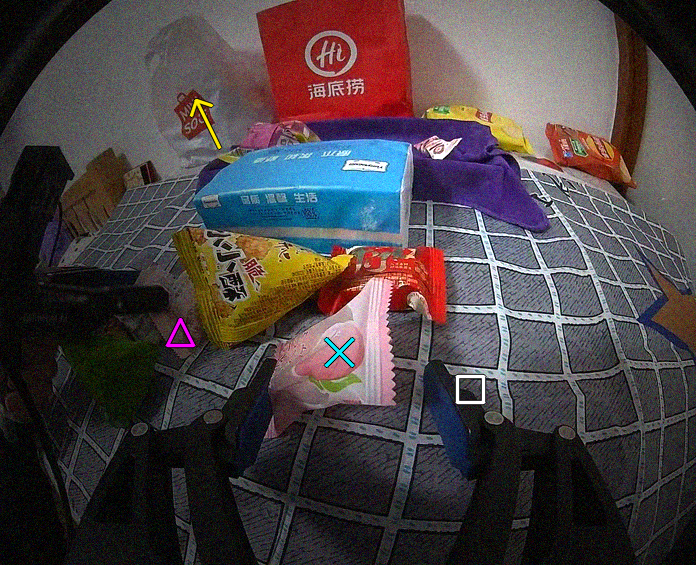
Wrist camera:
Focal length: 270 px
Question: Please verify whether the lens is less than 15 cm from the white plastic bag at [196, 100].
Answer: no

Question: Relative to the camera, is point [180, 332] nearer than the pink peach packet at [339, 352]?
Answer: no

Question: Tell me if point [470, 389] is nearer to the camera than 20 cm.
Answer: yes

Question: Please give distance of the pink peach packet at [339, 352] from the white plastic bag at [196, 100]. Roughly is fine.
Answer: Close to 51 cm.

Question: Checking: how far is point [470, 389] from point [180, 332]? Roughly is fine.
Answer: It's about 16 cm.

